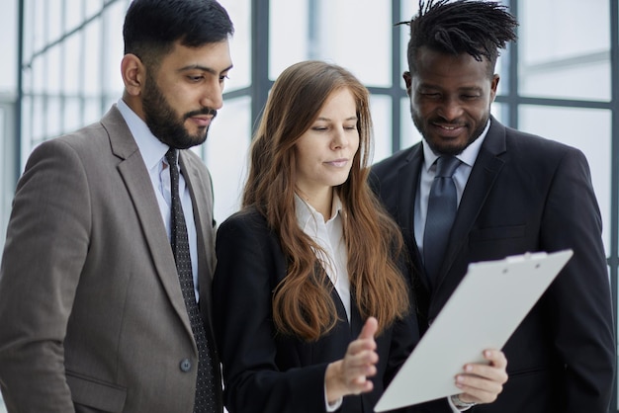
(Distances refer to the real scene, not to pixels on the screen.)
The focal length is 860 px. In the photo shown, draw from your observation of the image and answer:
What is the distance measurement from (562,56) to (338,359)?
12.0 ft

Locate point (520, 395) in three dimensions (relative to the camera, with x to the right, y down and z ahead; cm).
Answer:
(59, 53, 240)

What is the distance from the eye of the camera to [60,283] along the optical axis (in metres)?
1.84

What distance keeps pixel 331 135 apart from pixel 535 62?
10.4ft

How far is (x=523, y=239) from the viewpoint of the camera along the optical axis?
7.81ft

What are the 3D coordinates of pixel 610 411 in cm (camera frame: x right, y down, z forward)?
(178, 122, 510)

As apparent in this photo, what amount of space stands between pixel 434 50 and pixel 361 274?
2.39ft

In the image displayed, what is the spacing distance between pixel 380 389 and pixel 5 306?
0.94 meters

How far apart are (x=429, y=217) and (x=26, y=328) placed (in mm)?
1190

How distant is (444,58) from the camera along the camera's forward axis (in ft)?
8.13

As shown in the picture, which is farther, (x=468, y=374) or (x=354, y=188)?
(x=354, y=188)

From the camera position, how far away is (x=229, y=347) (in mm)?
2096

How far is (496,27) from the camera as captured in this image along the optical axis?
2553mm

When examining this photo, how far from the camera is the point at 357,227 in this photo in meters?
2.31

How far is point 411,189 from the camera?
2.61 metres

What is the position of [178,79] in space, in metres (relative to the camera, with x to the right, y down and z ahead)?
(-0.32, -0.31, 2.10)

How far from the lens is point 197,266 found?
2.21 metres

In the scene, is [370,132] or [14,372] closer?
[14,372]

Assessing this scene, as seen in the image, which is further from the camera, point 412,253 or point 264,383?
point 412,253

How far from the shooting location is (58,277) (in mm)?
1836

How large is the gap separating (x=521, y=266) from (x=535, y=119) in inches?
139
